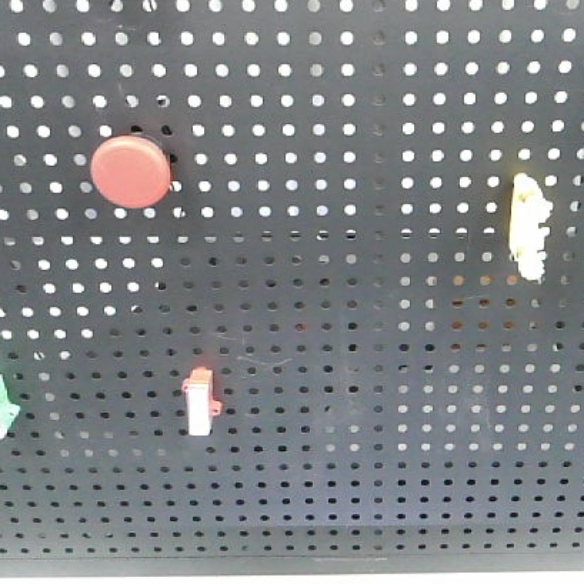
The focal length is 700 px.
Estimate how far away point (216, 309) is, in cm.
41.7
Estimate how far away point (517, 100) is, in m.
0.365
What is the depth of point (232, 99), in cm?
36.2
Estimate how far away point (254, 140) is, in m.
0.371
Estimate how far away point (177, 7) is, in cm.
34.3
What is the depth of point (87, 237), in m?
0.396
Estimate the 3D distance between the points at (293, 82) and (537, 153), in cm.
13.5
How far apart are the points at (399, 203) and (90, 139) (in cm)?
16.8
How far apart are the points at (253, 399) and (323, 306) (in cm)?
8.3
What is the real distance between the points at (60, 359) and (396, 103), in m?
0.259
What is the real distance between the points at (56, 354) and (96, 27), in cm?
20.3
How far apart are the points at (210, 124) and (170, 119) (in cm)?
2.1
